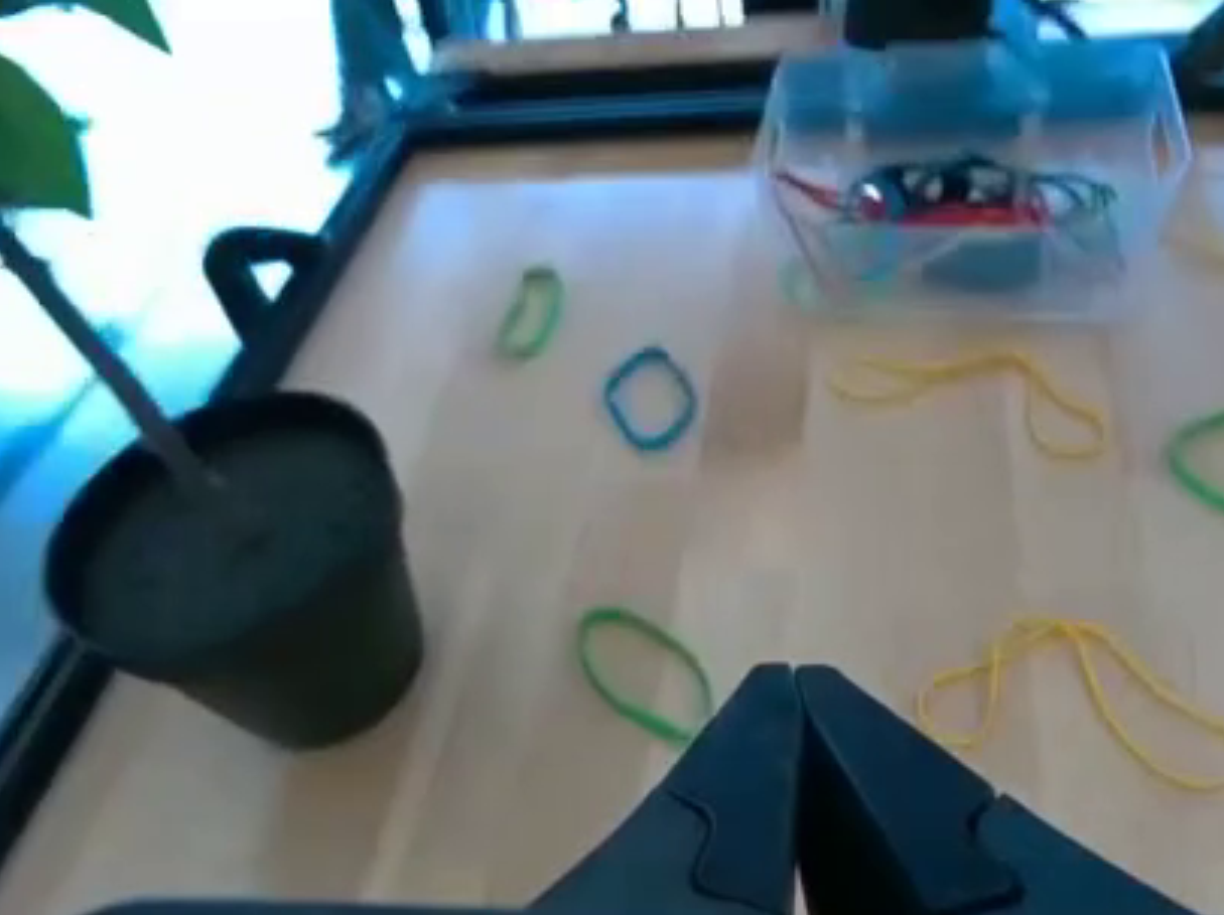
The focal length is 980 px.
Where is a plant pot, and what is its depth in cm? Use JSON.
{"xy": [240, 599], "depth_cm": 32.8}
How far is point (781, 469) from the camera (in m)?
0.450
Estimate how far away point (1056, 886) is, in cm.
6.0
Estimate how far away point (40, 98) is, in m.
0.172
